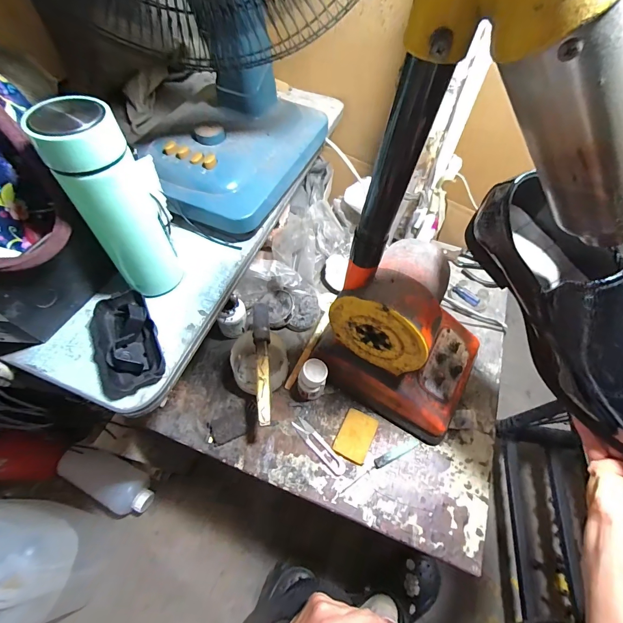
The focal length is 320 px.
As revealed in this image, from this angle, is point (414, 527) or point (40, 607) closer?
point (414, 527)

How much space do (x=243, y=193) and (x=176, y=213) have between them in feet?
0.301

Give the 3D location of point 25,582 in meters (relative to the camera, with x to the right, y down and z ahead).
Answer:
(-0.423, 0.402, 0.480)

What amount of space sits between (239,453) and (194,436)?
0.073m

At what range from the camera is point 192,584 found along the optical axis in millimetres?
712

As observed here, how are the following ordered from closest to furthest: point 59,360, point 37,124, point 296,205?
point 37,124, point 59,360, point 296,205

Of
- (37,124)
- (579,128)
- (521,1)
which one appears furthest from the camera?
(37,124)

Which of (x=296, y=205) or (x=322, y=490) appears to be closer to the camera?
(x=322, y=490)

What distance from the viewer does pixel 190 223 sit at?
1.445ft

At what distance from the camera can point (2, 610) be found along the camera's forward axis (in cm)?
46.0

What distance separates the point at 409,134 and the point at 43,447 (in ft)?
3.004

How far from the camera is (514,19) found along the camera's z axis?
0.161 metres

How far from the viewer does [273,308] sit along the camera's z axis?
1.928ft

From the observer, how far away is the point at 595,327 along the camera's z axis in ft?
0.913

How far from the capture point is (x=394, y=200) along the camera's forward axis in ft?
0.911

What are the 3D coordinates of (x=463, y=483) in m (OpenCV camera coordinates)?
(0.222, 0.251, 0.473)

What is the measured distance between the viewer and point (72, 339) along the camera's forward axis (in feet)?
1.176

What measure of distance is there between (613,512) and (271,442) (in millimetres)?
384

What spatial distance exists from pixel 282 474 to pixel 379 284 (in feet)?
1.011

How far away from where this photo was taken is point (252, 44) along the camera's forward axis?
1.338 ft

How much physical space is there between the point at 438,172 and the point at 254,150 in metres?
0.341

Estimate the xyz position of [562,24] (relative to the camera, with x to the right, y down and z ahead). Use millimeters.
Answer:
(117, -134, 152)

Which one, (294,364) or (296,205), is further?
(296,205)
